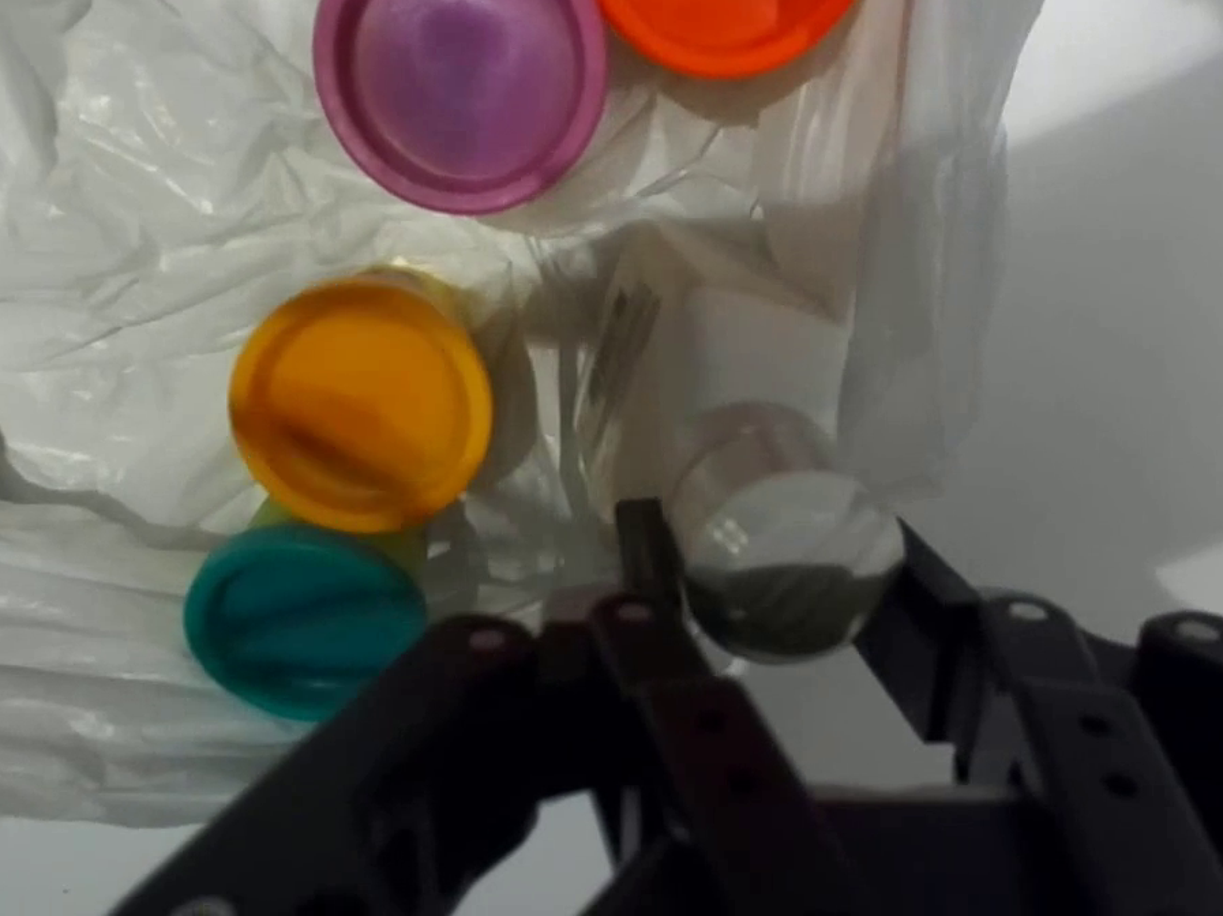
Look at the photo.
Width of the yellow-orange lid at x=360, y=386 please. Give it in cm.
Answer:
About 5.1 centimetres, judging by the image.
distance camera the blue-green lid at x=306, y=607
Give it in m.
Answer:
Close to 0.206 metres.
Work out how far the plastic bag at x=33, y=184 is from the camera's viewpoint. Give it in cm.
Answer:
The camera is 22.3 centimetres from the plastic bag at x=33, y=184.
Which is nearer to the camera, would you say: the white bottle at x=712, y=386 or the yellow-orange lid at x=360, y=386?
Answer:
The white bottle sits closer.
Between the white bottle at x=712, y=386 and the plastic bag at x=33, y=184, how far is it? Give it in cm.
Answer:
That's roughly 16.2 centimetres.
